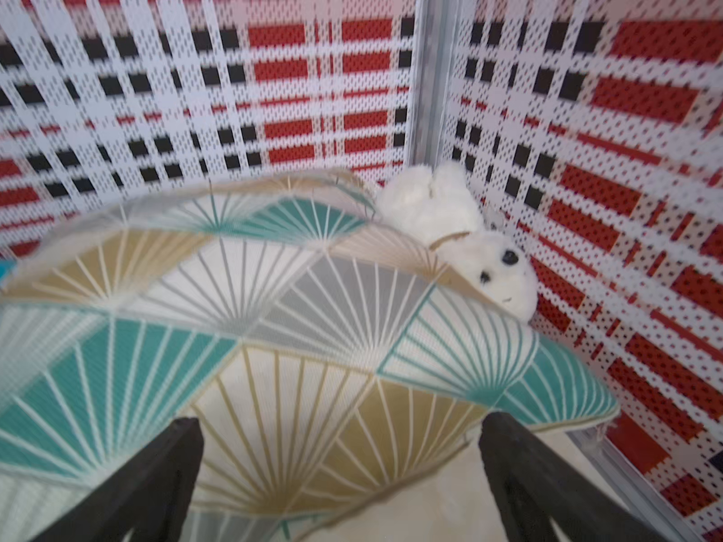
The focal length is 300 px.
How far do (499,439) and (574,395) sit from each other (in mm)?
140

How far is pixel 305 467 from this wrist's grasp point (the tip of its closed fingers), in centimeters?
5.9

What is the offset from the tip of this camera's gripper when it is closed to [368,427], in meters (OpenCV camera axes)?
(0.011, 0.022, 0.055)

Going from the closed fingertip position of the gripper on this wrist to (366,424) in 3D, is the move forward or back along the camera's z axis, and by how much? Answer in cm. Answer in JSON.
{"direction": "forward", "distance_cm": 5.5}

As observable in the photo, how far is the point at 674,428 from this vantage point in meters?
0.275

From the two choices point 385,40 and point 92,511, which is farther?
point 385,40

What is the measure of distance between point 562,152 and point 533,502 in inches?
12.17

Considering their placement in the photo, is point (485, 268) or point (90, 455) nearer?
point (90, 455)

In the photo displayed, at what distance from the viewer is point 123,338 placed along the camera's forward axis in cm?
14.4

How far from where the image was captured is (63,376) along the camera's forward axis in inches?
5.23

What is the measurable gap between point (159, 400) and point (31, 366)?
7.4cm

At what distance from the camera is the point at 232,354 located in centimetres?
14.6

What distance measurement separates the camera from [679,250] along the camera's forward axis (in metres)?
0.243

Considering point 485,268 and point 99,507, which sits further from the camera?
point 485,268

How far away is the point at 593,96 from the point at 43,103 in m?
0.561

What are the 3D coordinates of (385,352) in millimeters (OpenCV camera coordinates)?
(12, 41, 166)

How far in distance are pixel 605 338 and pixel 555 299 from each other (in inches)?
2.16

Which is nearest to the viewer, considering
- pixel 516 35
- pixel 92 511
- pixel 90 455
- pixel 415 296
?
pixel 92 511

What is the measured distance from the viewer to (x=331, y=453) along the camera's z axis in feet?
0.471

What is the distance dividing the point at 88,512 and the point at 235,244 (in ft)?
0.521

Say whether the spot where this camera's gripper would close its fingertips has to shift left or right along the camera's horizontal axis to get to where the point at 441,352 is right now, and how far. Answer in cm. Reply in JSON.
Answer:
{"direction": "right", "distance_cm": 5.2}

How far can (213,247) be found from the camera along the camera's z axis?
195mm

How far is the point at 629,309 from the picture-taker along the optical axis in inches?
11.16

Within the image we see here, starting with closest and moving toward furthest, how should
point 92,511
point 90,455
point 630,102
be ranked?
point 92,511
point 90,455
point 630,102

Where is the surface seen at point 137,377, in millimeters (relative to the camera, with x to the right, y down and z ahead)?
(-105, 46, 133)

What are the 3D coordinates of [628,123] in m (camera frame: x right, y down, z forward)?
(0.204, -0.106, 0.251)

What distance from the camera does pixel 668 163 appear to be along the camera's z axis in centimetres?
23.5
